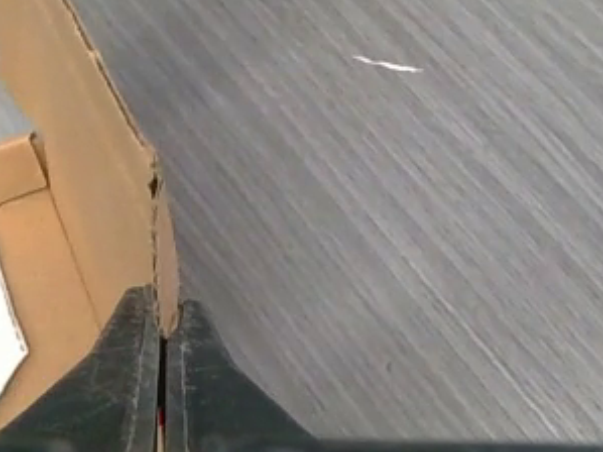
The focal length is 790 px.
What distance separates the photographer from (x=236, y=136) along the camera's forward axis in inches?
11.39

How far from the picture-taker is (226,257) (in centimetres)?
27.3

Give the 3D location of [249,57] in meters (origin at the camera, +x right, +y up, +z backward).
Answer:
(-0.021, 0.064, -0.301)

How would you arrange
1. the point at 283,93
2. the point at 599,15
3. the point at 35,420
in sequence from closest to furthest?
1. the point at 35,420
2. the point at 283,93
3. the point at 599,15

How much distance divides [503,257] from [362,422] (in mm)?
75

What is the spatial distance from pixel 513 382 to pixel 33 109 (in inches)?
7.39

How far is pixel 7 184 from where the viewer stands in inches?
10.24

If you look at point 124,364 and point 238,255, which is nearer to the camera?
point 124,364

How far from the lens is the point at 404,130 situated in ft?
0.971

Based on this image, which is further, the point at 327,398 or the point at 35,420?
the point at 327,398

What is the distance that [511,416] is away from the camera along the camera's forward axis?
26.3cm

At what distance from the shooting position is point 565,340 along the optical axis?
27.4cm

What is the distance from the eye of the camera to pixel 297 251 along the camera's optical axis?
27.6 centimetres

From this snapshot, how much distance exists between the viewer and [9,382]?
241mm

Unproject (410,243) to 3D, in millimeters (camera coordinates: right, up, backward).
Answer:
(36, -6, -281)

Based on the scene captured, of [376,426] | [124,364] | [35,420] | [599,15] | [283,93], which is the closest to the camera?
[35,420]

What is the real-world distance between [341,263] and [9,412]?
0.120 metres

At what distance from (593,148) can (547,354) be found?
0.079 m

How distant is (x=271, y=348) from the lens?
264 millimetres

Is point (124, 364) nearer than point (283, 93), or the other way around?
point (124, 364)

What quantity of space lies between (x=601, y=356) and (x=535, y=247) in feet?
0.133

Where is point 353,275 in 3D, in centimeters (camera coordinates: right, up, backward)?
(1.7, -1.7, -27.5)

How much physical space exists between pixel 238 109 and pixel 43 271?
0.093 meters
